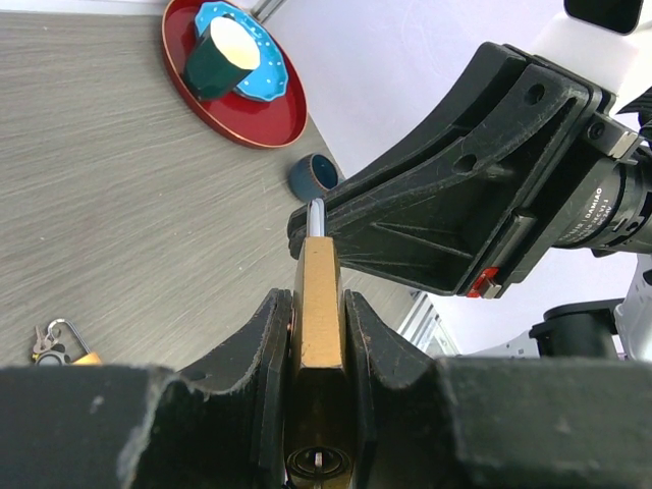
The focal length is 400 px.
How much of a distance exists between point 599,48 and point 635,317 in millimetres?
349

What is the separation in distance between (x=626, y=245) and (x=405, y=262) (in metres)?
0.124

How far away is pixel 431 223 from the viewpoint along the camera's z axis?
0.176 m

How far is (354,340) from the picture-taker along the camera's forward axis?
0.099 metres

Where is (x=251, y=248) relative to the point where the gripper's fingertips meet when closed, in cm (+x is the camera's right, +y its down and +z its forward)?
(-11.6, -1.6, 47.8)

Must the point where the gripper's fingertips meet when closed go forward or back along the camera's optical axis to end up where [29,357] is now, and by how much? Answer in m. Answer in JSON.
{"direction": "forward", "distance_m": 0.235}

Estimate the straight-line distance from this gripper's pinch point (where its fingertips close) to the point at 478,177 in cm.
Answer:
7.8

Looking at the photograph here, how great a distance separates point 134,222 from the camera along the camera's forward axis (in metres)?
0.505

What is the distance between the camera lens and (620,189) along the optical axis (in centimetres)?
18.3

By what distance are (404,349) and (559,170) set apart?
113 mm

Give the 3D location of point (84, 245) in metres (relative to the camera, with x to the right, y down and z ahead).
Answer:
(-0.277, -0.002, 0.453)

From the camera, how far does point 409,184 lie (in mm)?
160

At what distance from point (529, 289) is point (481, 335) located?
0.554ft

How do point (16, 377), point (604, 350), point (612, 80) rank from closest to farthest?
1. point (16, 377)
2. point (612, 80)
3. point (604, 350)

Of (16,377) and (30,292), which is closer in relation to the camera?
(16,377)

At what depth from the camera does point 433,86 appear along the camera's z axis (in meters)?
0.760

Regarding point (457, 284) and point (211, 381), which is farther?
point (457, 284)

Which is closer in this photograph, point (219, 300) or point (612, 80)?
point (612, 80)

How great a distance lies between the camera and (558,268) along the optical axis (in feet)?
2.590

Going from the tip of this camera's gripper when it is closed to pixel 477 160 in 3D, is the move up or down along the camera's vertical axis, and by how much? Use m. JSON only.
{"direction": "up", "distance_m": 0.051}

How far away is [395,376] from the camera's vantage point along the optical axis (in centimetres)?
7.0

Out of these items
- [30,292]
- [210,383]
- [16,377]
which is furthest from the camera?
[30,292]

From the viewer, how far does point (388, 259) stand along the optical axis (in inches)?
7.35

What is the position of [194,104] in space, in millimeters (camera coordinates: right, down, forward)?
(-206, -220, 616)

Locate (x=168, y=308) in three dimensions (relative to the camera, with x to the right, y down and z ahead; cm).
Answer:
(-19.9, 7.7, 50.1)

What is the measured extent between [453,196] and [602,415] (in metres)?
0.142

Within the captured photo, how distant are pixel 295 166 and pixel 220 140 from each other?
14.4 centimetres
